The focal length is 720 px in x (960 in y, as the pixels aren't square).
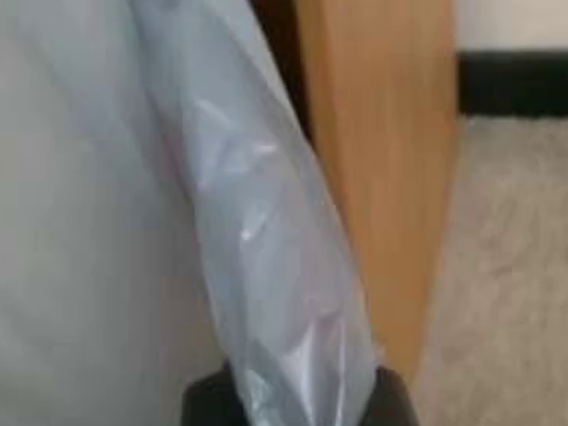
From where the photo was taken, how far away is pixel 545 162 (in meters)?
0.678

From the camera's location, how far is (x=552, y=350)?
1.794 ft

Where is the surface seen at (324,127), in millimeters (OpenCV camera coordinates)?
(18, -29, 334)

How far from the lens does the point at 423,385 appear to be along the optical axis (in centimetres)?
54.2

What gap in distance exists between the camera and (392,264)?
449 mm

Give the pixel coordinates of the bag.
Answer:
[289, 347]

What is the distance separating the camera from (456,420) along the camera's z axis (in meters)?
0.518

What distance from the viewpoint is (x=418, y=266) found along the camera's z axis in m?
0.541

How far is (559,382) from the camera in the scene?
1.729 feet

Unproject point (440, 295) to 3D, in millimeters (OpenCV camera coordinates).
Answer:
(128, 51, 597)

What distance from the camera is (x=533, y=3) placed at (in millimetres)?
669
